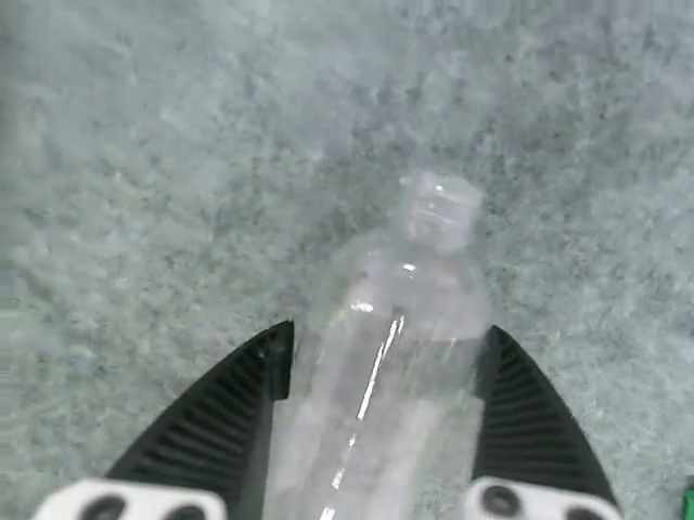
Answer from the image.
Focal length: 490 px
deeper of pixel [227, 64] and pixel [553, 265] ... pixel [553, 265]
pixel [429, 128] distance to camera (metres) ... 0.130
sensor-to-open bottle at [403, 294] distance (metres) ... 0.132
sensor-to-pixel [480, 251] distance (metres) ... 0.142
